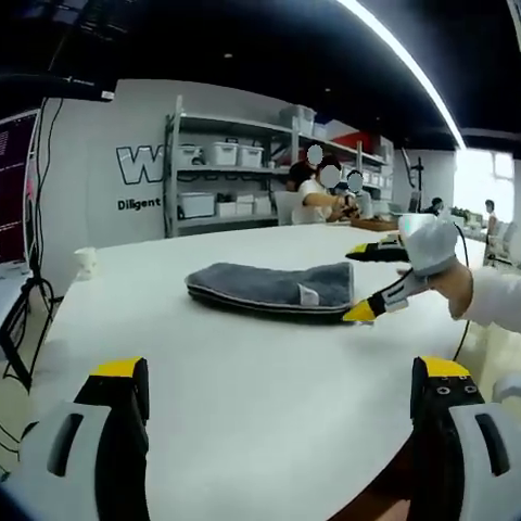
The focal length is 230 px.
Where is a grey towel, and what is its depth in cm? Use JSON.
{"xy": [319, 290], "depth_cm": 40.2}
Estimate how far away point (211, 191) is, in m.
2.84
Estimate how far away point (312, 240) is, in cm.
109.1
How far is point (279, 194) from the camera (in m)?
2.06
